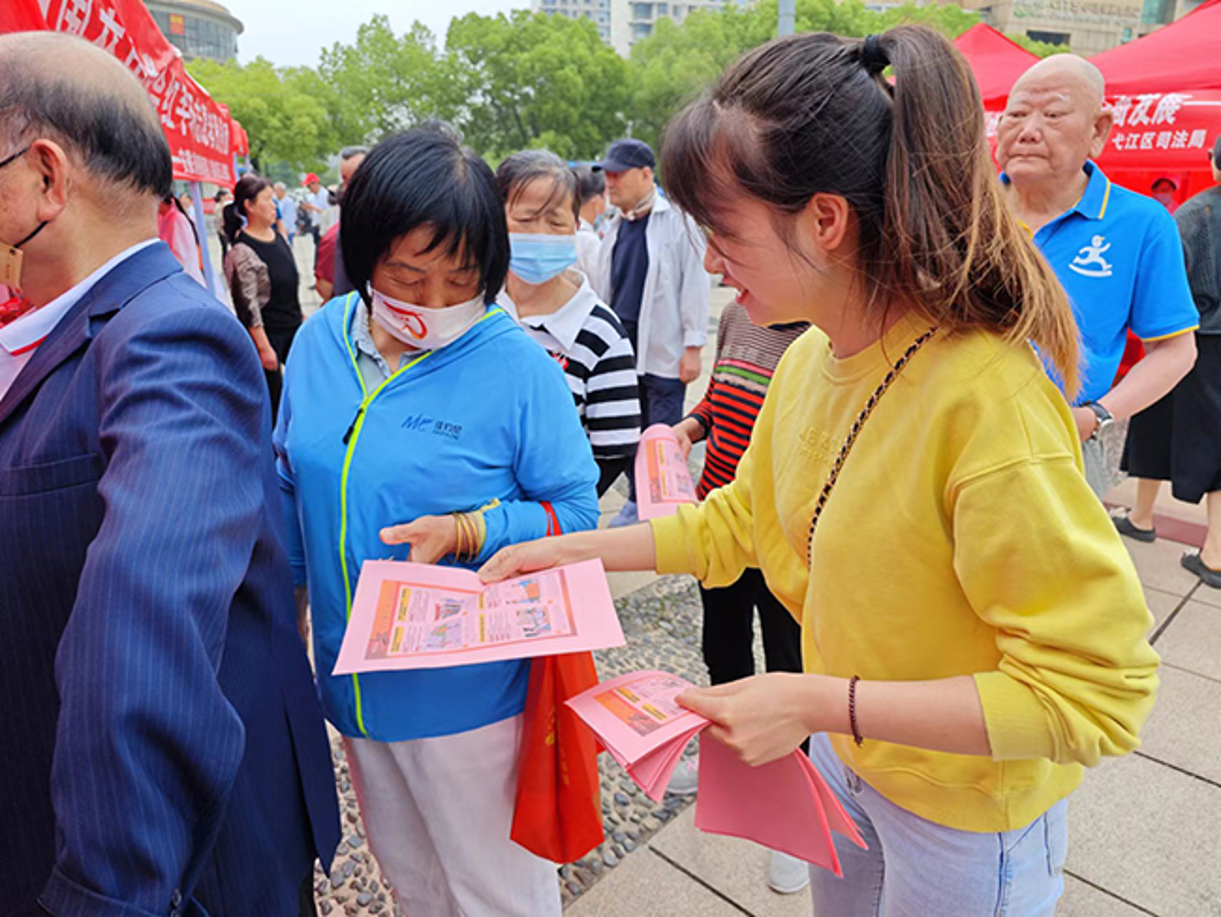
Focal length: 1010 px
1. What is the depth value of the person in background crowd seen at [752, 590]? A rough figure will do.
approximately 6 feet
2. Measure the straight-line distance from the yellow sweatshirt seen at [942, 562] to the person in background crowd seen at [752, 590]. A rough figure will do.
approximately 3 feet
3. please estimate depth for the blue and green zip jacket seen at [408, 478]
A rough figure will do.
approximately 4 feet
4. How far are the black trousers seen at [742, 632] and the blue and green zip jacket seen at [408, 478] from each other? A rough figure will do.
approximately 3 feet
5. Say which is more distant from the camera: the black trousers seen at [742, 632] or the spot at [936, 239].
the black trousers seen at [742, 632]
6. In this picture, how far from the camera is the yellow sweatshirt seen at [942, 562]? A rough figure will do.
approximately 3 feet
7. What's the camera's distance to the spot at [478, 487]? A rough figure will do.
approximately 4 feet
